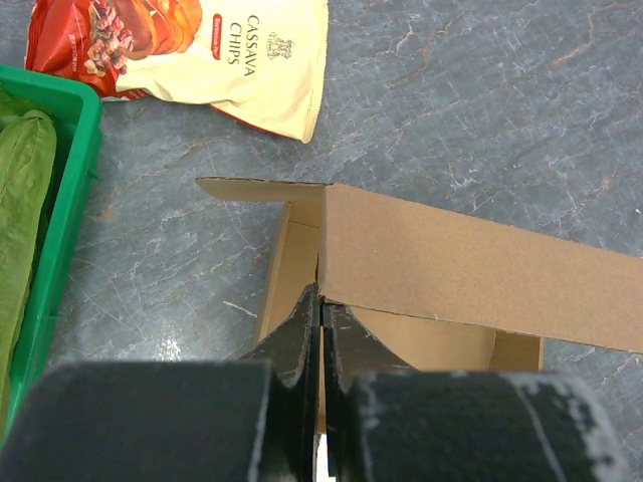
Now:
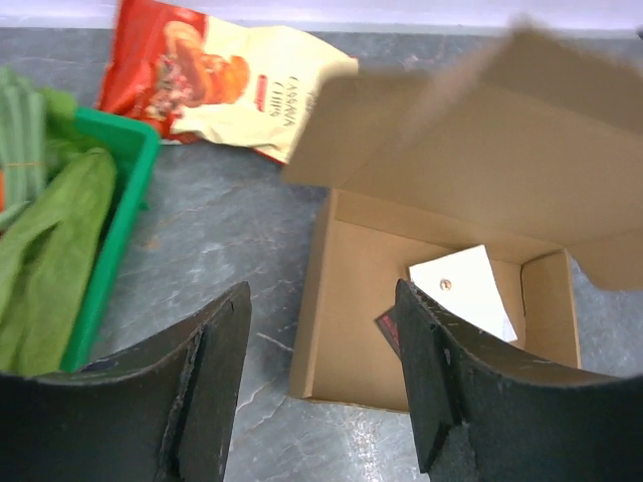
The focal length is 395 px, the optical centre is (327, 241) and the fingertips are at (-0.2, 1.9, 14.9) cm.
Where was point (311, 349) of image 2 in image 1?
[262, 328]
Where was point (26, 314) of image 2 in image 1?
out of view
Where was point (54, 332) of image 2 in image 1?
[1, 325]
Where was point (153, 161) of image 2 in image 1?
[95, 127]
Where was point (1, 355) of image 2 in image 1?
out of view
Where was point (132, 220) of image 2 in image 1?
[79, 192]
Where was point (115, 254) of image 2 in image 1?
[61, 235]
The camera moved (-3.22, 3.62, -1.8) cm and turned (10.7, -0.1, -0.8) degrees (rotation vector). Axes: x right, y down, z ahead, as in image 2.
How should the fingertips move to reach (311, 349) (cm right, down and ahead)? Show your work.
In image 1: (262, 328)
Lens distortion: small
Without the rotation = (262, 328) rotated by (-10.7, 0.1, 0.8) degrees = (257, 409)
Disparity in y = 409 − 349 = 60 px
Pixels from centre = 409 − 241 = 168 px
Depth = (focal length × move down − pixels from centre × move ahead) ÷ disparity = (395 × 3.62 − 168 × (-1.8)) ÷ 60 = (1429.9 − (-302.4)) ÷ 60 = 1732.3 ÷ 60 = 28.9 cm
Right of the camera = (x − centre x) × depth ÷ focal length = (311 − 327) × 28.9 ÷ 395 = -1.2 cm
Down from the camera = (y − centre y) × depth ÷ focal length = (349 − 241) × 28.9 ÷ 395 = 7.9 cm
From the fingertips = (right, down, depth) − fingertips = (-1.2, 7.9, 28.9) − (-0.2, 1.9, 14.9) = (-1.0, 6.0, 14.0) cm
Between the fingers? no
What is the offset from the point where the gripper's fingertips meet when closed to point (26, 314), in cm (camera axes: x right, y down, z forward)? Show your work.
In image 1: out of view, so can't triangulate
Estimated depth ≈ 24.2 cm
Right of the camera ≈ -18.7 cm
Down from the camera ≈ 4.5 cm
From the fingertips = (right, down, depth) − fingertips = (-18.7, 4.5, 24.2) − (-0.2, 1.9, 14.9) = (-18.5, 2.6, 9.3) cm
Between the fingers? no
